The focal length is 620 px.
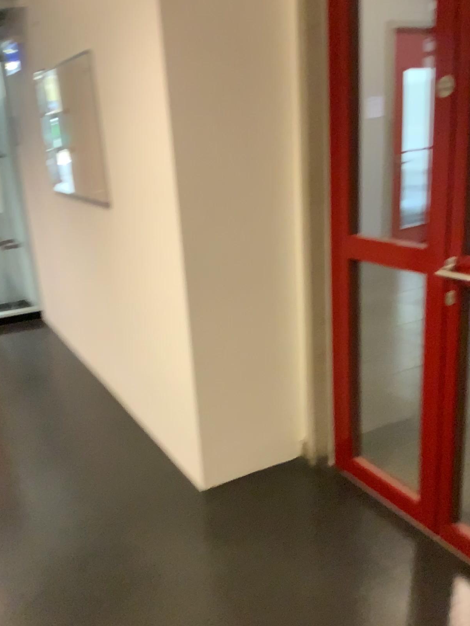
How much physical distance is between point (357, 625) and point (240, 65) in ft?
6.66

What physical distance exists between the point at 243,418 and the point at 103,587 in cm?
92

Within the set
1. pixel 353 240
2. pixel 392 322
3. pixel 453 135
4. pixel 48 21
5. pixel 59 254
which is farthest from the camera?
pixel 59 254

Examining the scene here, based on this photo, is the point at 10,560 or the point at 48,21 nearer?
the point at 10,560

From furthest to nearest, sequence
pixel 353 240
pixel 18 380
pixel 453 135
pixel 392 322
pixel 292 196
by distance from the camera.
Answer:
pixel 18 380 > pixel 392 322 > pixel 292 196 > pixel 353 240 > pixel 453 135

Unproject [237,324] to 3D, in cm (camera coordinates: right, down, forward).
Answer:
(1, 5, 263)

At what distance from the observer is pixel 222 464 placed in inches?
109

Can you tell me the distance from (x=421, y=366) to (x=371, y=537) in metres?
0.74

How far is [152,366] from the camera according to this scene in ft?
9.20

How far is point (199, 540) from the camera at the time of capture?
7.97 feet

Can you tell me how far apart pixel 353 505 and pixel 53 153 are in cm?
252

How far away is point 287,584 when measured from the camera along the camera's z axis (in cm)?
216

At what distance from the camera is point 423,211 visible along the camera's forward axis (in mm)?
1973

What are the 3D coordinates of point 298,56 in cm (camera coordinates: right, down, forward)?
(25, -100, 241)

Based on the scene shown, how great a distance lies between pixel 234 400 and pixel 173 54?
1.43 m

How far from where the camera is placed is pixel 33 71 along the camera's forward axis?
12.0 feet

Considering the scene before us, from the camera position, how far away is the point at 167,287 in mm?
2515

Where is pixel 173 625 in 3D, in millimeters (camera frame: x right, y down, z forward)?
(-202, 1023, 2008)

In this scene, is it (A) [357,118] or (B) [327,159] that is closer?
(B) [327,159]

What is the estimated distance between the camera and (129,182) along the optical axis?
2.58 m

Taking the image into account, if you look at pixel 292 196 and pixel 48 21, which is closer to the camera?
pixel 292 196

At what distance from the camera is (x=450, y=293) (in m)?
1.99

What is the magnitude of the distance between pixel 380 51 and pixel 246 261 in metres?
1.07
